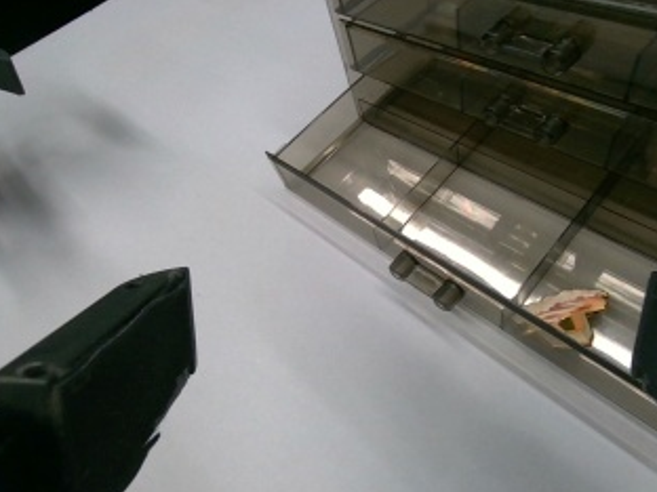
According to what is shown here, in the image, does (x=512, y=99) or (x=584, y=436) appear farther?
(x=512, y=99)

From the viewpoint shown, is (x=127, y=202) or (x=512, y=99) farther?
(x=127, y=202)

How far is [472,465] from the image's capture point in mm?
165

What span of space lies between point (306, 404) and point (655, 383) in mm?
146

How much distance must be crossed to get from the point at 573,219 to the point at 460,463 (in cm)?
11.5

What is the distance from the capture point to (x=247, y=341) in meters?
0.225

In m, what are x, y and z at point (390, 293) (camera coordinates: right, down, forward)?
(0.030, 0.023, 0.216)

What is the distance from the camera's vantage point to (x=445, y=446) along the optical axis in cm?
17.2

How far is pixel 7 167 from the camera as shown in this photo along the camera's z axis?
15.00 inches

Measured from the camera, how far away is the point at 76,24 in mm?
512

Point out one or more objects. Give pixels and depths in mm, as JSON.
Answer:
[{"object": "open drawer", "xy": [468, 221], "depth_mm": 225}, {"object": "small pinkish scrap", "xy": [569, 310], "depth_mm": 178}]

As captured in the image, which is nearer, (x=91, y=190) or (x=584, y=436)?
(x=584, y=436)

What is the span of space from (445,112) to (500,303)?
4.57 inches

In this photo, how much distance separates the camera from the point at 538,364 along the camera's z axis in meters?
0.178

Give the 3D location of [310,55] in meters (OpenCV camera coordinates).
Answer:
(-0.013, -0.146, 0.353)

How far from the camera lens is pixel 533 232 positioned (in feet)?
0.691

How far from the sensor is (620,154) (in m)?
0.165

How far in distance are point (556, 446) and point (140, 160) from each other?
0.310m
